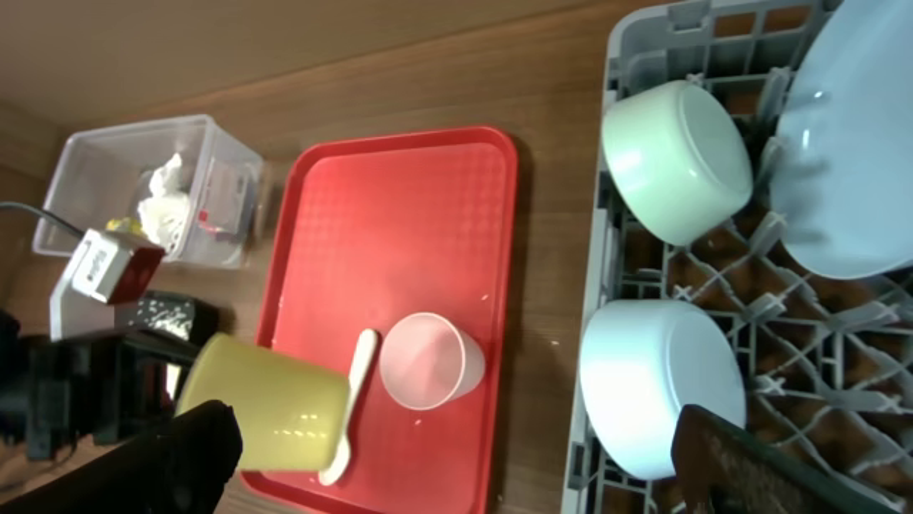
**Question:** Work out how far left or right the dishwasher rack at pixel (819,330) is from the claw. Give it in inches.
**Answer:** Right 10.4 inches.

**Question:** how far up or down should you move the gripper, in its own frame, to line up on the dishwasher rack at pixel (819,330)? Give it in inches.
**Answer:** Down 4.5 inches.

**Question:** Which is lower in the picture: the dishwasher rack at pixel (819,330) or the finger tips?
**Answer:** The finger tips.

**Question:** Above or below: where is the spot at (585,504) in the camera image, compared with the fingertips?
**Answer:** Below.

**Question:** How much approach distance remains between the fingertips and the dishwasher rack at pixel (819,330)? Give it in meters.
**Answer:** Around 0.208 meters.

